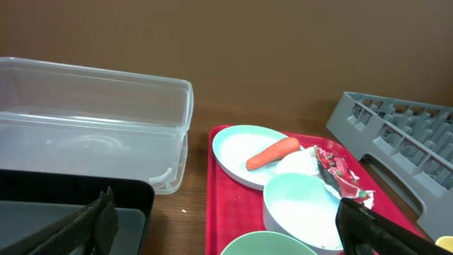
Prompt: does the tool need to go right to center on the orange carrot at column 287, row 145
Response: Yes

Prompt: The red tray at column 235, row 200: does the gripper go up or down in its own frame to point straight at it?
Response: down

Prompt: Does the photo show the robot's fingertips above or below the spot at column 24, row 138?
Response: Below

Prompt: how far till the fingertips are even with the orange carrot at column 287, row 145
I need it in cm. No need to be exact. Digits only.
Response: 30

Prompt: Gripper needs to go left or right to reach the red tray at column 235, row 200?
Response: right

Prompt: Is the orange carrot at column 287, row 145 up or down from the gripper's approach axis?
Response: down

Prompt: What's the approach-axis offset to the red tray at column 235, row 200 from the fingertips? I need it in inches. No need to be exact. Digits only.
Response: 7

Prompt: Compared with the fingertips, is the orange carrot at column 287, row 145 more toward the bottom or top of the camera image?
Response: Top

